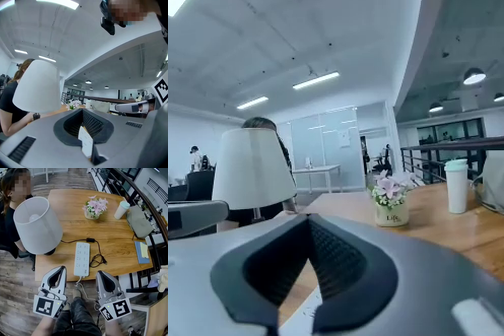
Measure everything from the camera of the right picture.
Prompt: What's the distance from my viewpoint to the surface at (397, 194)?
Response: Somewhere near 1.6 ft.

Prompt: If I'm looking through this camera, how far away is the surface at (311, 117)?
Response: Approximately 14.3 ft.

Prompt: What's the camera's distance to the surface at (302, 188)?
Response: I'd say 13.6 ft.

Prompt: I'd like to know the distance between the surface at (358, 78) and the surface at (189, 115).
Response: That's roughly 17.9 ft.

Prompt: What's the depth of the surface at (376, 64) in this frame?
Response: Its depth is about 12.4 ft.

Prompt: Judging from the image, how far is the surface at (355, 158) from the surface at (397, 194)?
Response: Somewhere around 12.0 ft.

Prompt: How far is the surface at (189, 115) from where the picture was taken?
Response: 10.9 ft, roughly.

